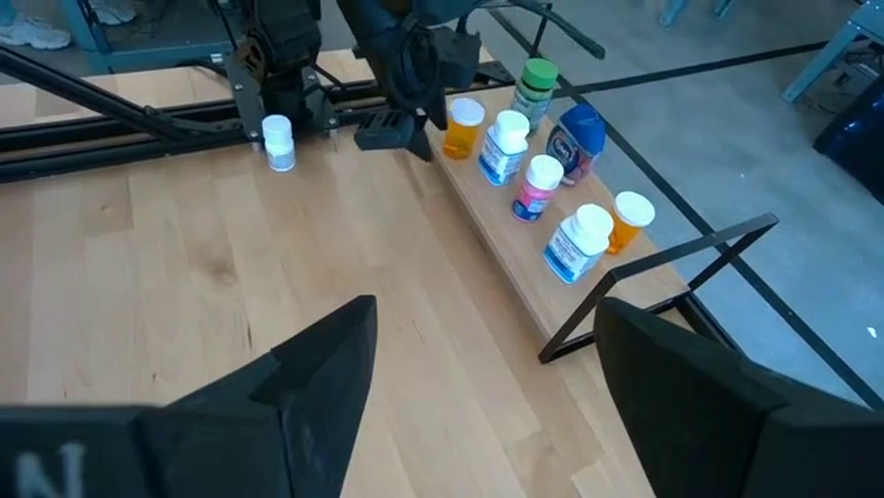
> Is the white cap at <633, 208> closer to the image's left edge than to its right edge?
no
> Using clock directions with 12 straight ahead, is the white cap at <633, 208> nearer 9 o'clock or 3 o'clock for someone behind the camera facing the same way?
3 o'clock
